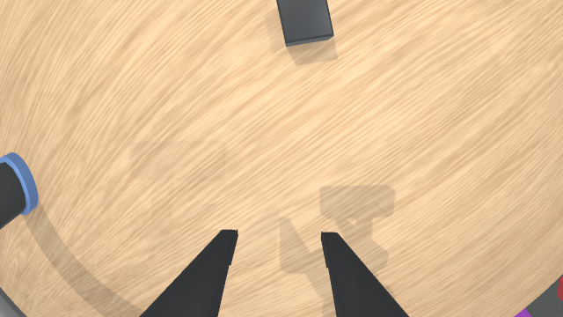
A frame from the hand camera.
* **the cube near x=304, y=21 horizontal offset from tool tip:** Right 0.015 meters.
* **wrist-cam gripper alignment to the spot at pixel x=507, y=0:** Right 0.220 meters, up 0.170 meters.
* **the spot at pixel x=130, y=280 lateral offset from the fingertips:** Left 0.200 meters.
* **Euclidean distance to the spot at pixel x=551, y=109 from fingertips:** 0.333 meters.
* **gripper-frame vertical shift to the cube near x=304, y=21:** Up 0.109 meters.
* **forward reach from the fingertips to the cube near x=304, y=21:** 0.069 meters.
